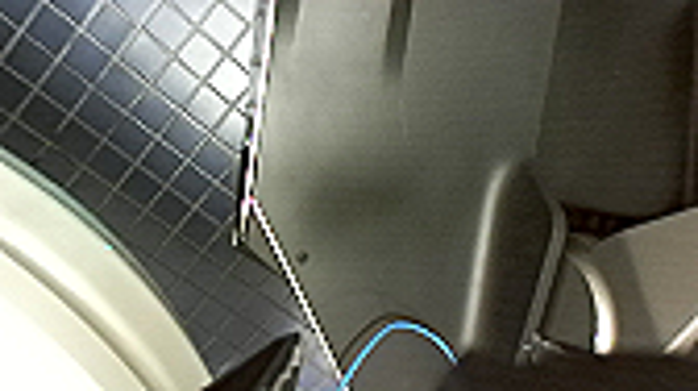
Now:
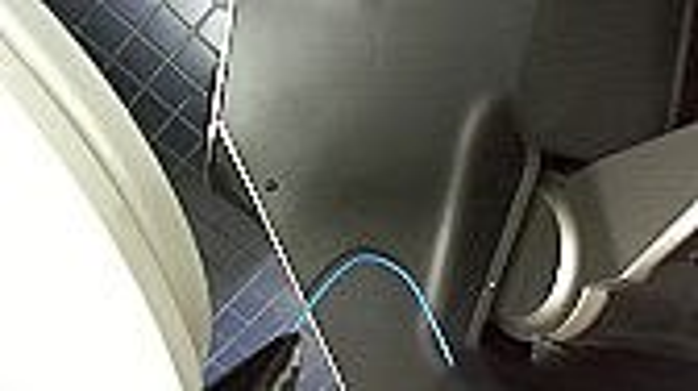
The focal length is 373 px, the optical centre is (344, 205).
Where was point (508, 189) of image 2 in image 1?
[537, 254]
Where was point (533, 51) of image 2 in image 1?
[550, 113]
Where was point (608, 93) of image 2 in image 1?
[626, 146]
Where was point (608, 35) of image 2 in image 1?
[621, 92]
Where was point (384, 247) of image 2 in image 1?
[415, 313]
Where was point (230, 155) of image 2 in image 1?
[263, 231]
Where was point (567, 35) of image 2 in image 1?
[581, 95]
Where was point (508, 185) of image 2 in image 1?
[537, 249]
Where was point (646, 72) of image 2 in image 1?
[662, 124]
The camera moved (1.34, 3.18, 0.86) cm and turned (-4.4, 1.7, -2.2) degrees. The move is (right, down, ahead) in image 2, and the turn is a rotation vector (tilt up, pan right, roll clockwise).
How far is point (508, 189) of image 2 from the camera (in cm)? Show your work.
Same point in image 1: (537, 254)
Lens distortion: small
Corrected for the turn = (537, 254) rotated by (4.4, -1.7, 2.2) degrees = (520, 232)
Disparity in y = 232 − 189 = 43 px
Pixels from centre = 232 − 205 = 27 px
Depth = (focal length × move down − pixels from centre × move ahead) ÷ disparity = (373 × 3.18 − 27 × 0.86) ÷ 43 = (1186.14 − 23.22) ÷ 43 = 1162.92 ÷ 43 = 27.0 cm
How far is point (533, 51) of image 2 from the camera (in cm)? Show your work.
Same point in image 1: (550, 113)
Lens distortion: small
Corrected for the turn = (550, 113) rotated by (4.4, -1.7, 2.2) degrees = (544, 92)
Disparity in y = 92 − 51 = 41 px
Pixels from centre = 92 − 205 = -113 px
Depth = (focal length × move down − pixels from centre × move ahead) ÷ disparity = (373 × 3.18 − (-113) × 0.86) ÷ 41 = (1186.14 − (-97.18)) ÷ 41 = 1283.32 ÷ 41 = 31.3 cm
